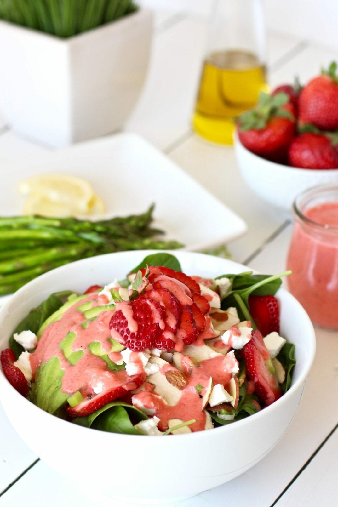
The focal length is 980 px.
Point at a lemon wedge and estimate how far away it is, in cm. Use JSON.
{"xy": [59, 196], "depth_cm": 73.6}
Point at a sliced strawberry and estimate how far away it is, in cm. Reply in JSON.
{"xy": [260, 369], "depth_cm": 49.0}
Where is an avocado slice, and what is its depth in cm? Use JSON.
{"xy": [48, 386], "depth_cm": 48.3}
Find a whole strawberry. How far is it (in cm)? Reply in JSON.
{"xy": [268, 127], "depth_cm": 69.5}
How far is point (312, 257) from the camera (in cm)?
59.7
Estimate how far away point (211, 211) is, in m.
0.72
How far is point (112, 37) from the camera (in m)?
0.79
